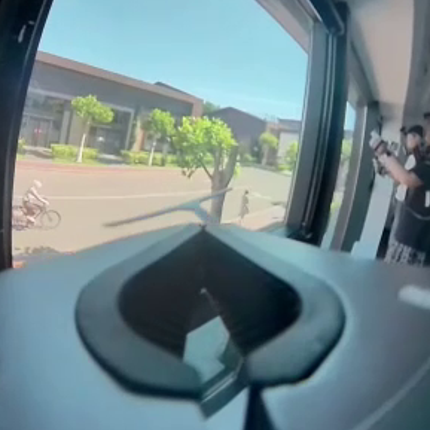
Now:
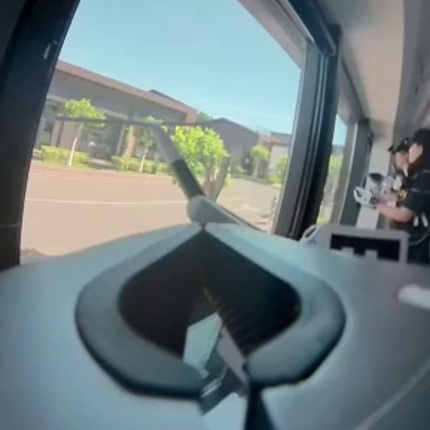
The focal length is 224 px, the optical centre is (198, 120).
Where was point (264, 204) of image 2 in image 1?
[274, 192]
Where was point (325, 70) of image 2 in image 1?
[333, 51]
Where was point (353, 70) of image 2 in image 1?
[361, 50]
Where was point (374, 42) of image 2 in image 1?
[382, 21]
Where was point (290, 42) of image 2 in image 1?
[295, 24]
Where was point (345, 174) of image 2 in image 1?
[356, 159]
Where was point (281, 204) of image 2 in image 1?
[293, 192]
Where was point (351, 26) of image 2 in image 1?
[359, 3]
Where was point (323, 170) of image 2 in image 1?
[336, 155]
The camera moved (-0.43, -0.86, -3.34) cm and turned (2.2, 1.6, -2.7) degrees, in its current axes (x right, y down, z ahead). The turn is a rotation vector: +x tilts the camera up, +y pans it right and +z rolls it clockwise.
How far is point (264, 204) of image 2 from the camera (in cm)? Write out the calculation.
Same point in image 1: (274, 192)
Lens distortion: too large to triangulate
Depth: about 68.4 cm
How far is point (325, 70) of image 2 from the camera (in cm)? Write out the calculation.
Same point in image 1: (333, 51)
Lens distortion: too large to triangulate
Depth: about 73.1 cm
